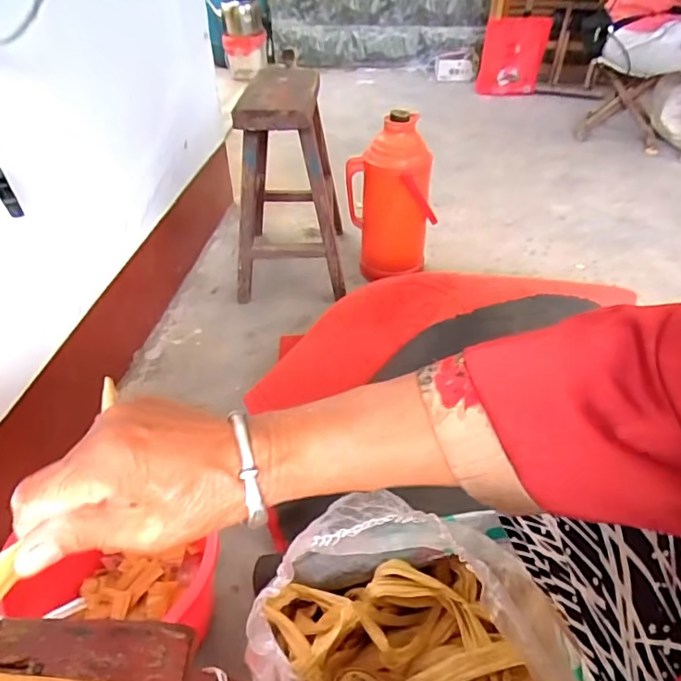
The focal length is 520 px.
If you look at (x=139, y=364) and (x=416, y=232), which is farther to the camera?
(x=416, y=232)

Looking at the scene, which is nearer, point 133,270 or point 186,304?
point 133,270

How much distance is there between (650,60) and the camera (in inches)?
74.58

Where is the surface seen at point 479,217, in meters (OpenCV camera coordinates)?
(0.419, -0.369, 1.555)

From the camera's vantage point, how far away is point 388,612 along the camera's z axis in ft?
1.913

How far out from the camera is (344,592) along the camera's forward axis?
23.42 inches

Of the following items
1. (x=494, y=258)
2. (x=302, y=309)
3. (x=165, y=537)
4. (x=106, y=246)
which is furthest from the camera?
(x=494, y=258)

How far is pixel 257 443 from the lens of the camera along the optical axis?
0.860ft

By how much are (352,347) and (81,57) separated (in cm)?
99.0

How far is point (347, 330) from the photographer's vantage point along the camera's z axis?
2.853 feet

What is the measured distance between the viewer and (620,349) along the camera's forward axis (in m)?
0.257

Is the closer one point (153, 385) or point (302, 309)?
point (153, 385)

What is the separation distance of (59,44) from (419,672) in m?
1.386

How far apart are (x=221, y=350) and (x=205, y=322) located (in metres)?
0.111

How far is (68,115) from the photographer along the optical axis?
786mm

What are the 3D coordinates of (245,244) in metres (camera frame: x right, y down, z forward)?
(-0.215, -0.217, 1.169)

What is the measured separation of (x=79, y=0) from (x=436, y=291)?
0.982 metres

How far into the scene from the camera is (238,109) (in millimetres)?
949

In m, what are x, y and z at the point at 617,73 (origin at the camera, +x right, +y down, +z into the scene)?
(1.098, -1.058, 2.046)

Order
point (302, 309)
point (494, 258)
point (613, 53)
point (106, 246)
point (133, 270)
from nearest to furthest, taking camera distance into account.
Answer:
point (106, 246) < point (133, 270) < point (302, 309) < point (494, 258) < point (613, 53)

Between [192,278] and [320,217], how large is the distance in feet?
1.262

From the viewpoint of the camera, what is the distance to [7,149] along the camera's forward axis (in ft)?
2.496

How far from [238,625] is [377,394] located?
51.0 cm
